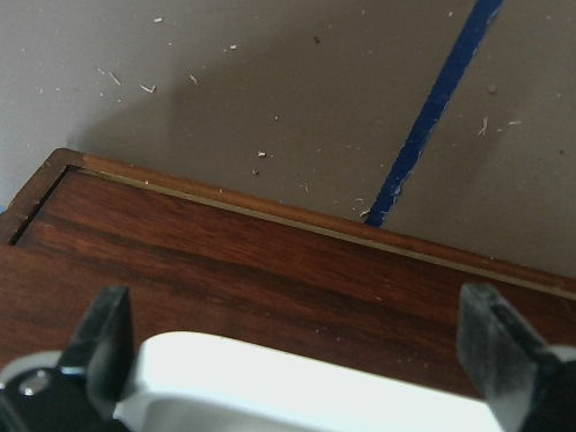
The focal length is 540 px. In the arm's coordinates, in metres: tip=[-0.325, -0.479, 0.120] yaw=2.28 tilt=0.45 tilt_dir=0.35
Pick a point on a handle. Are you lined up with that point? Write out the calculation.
Handle: pixel (307, 392)
Where the gripper would land: (328, 90)
Offset right in the image ≈ 0.005 m, after correcting for the viewing angle (in raw pixels, the point is left of the landing spot)
Offset up in the image ≈ -0.015 m
Image right, in the arm's axes = (cos(yaw), sin(yaw)) = (cos(2.28), sin(2.28)) = (-0.651, 0.759)
Image up, in the arm's axes = (-sin(yaw), cos(yaw)) = (-0.759, -0.651)
Move = offset right * image right + offset up * image up = 0.005 * (-0.651, 0.759) + (-0.015) * (-0.759, -0.651) = (0.008, 0.014) m
New position = tip + move = (-0.325, -0.479) + (0.008, 0.014) = (-0.317, -0.465) m
Distance to move = sqrt(0.008^2 + 0.014^2) = 0.016 m
Lined up (within 0.02 m)? 0.016 < 0.02, so yes
